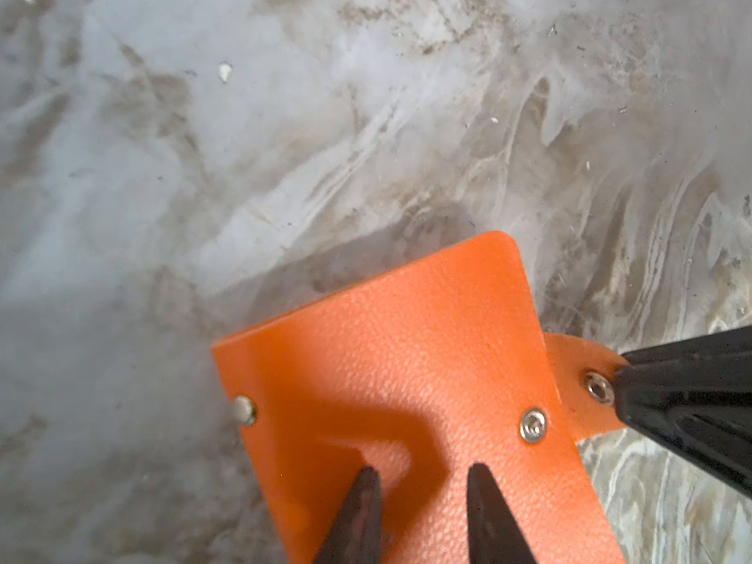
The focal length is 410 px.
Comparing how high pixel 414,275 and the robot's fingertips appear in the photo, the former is higher.
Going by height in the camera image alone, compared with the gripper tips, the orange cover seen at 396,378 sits higher.
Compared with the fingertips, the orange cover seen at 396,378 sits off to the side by 0.5 cm to the left.
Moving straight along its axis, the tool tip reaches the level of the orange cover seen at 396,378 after 1.5 cm.
